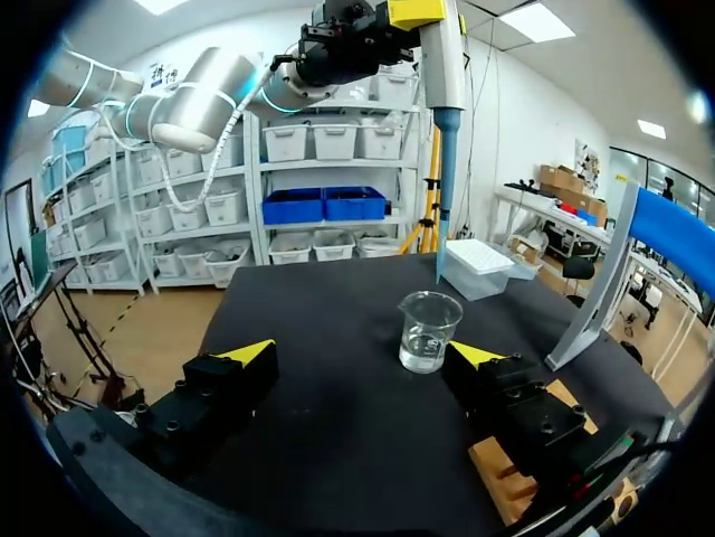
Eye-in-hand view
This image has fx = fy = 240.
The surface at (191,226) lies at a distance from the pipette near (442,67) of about 1.91 metres.
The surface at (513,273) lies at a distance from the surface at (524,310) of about 0.08 metres.
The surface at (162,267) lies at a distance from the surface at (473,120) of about 3.33 metres.
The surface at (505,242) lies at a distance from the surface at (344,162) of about 1.94 metres.
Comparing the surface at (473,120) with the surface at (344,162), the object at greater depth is the surface at (473,120).
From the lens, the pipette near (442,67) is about 0.12 metres away.
